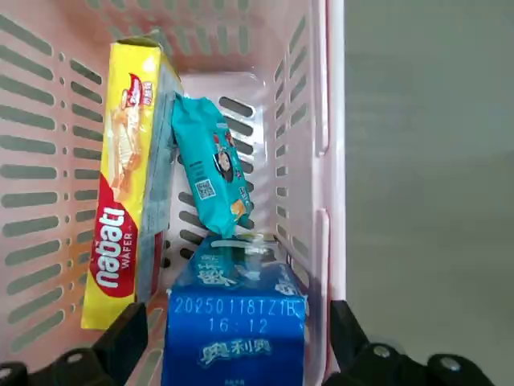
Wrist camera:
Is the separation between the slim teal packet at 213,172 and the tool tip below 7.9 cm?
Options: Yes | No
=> No
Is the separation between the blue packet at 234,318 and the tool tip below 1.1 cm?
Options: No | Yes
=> No
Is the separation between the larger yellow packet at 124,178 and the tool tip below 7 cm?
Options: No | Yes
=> No
